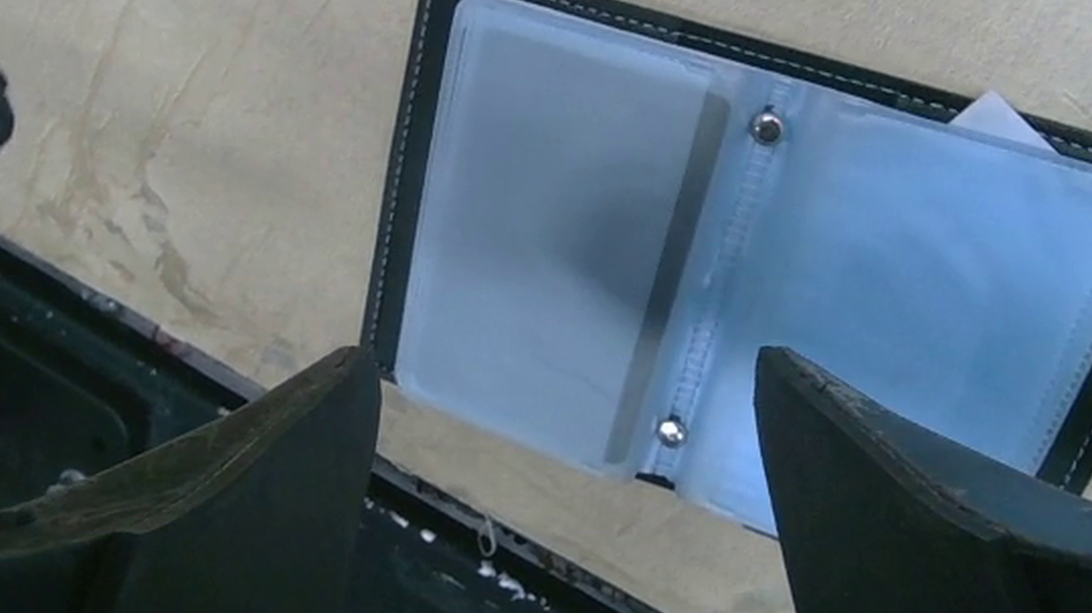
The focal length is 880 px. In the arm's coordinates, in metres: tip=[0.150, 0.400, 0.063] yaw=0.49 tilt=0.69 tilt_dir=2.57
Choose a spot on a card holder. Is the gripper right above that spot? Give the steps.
Card holder: at (686, 195)
Where the gripper would land: (638, 306)
Offset right in the image ≈ 0.010 m
Offset up in the image ≈ 0.025 m
Image right, in the arm's axes = (cos(yaw), sin(yaw)) = (cos(0.49), sin(0.49)) = (0.882, 0.471)
Image up, in the arm's axes = (-sin(yaw), cos(yaw)) = (-0.471, 0.882)
Move = offset right * image right + offset up * image up = 0.010 * (0.882, 0.471) + 0.025 * (-0.471, 0.882) = (-0.003, 0.027) m
Target = tip + move = (0.150, 0.400) + (-0.003, 0.027) = (0.147, 0.427) m
Length of the move = sqrt((-0.003)^2 + 0.027^2) = 0.027 m
Lined up (within 0.02 m)? 0.027 >= 0.02, so no
